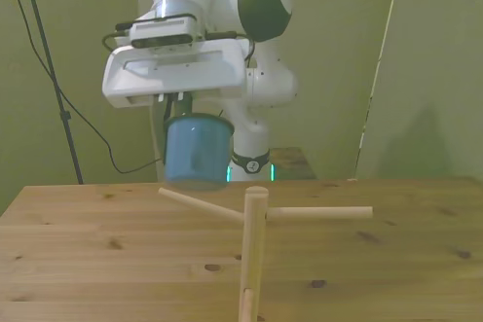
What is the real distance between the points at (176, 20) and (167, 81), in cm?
7.9
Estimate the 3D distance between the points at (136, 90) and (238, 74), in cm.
14.7
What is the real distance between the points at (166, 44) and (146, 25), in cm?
3.8
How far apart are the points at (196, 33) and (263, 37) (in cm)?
12.6
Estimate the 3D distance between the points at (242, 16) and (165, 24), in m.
0.129
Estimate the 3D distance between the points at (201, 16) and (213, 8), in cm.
7.6
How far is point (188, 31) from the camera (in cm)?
51.7
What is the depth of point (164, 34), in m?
0.520
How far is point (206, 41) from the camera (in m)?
0.515
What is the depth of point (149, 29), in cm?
52.0
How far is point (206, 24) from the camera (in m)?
0.535
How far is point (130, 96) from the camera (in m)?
0.546
